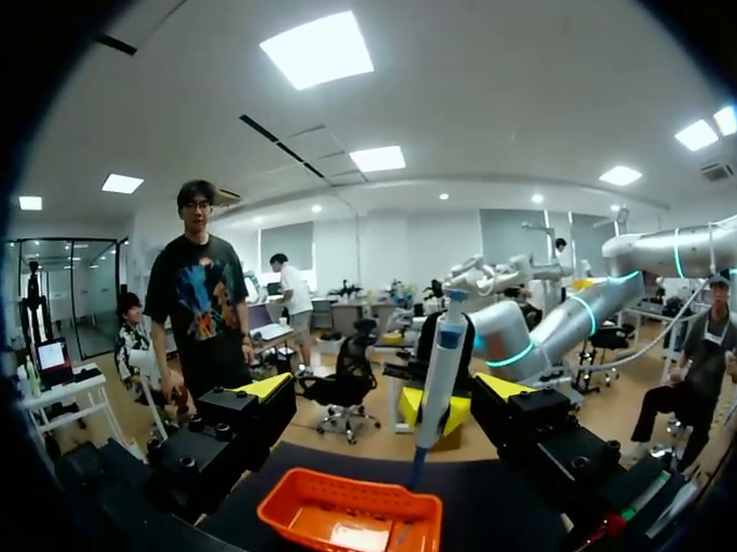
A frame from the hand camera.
Q: Point (423,189) nearer to the lens than point (284,457)?
A: Yes
B: No
A: B
Q: what's the real distance point (579,374) to point (503,230)
A: 3.7 m
B: 2.4 m
A: A
Q: Figure out whether point (579,374) or point (457,154) is nearer the camera.
A: point (457,154)
B: point (579,374)
A: B
Q: I need the depth offset of point (503,230) relative to point (253,108), please.
A: 3.0 m
B: 1.5 m
C: 6.0 m
D: 0.8 m
A: A
Q: What distance is point (323,396) from the camera at?
A: 2.4 m
B: 1.6 m
A: B
Q: Work out how far point (457,154) is from point (323,396).
A: 4.7 m
B: 2.9 m
C: 1.8 m
A: B
Q: I'd like to know the distance between point (423,189) and point (284,457).
A: 1.1 m
B: 7.3 m
C: 3.9 m
D: 2.0 m
A: C
